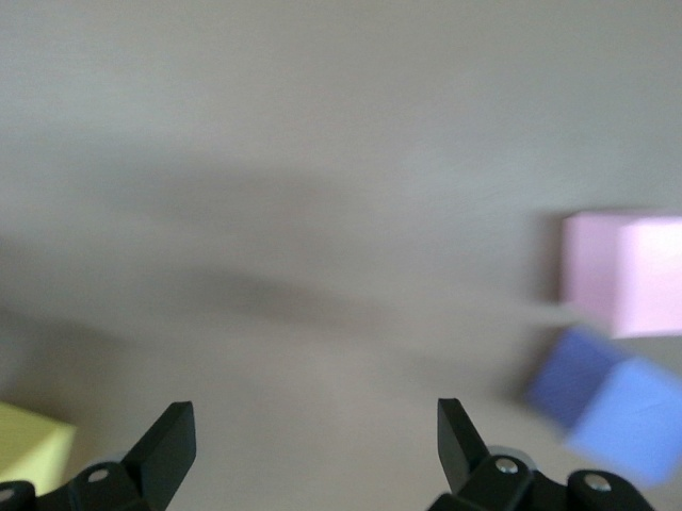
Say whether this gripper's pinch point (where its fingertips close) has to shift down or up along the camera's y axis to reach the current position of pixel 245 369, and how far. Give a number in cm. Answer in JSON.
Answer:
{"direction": "down", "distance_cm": 2.1}

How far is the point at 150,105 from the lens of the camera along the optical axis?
268 mm

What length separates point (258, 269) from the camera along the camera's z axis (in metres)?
0.284

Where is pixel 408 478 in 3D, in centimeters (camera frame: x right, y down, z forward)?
(4.9, 16.5, 30.6)

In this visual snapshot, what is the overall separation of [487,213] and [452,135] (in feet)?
0.184

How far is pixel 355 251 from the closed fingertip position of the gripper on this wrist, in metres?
0.133

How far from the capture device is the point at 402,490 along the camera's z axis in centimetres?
30.7

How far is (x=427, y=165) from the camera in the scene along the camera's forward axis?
269mm

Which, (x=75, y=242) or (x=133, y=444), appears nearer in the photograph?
(x=75, y=242)

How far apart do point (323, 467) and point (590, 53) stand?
33.6cm

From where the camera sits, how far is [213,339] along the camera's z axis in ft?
0.959

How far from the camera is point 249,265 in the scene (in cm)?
28.3

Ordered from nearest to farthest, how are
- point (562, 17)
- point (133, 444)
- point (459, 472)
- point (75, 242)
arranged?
point (459, 472), point (562, 17), point (75, 242), point (133, 444)

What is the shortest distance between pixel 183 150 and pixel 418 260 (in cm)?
17.2

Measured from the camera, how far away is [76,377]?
298 mm

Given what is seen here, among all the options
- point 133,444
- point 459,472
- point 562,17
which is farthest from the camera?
point 133,444

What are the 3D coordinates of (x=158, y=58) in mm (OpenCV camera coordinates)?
(-119, -128, 263)

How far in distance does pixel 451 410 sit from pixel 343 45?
8.84 inches

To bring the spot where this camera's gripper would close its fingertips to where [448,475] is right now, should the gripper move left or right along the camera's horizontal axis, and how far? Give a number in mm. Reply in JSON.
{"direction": "right", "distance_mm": 45}

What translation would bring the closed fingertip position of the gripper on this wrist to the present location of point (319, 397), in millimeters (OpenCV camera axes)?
(-7, 42, 134)

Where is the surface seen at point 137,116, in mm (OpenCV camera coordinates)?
(-135, -93, 269)

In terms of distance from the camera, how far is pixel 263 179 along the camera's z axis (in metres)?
0.274

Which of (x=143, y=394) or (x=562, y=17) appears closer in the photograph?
(x=562, y=17)

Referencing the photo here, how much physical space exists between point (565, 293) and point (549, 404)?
0.246 ft

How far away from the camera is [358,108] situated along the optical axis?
265 mm

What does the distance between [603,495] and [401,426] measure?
221mm

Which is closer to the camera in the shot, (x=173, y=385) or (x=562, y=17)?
(x=562, y=17)
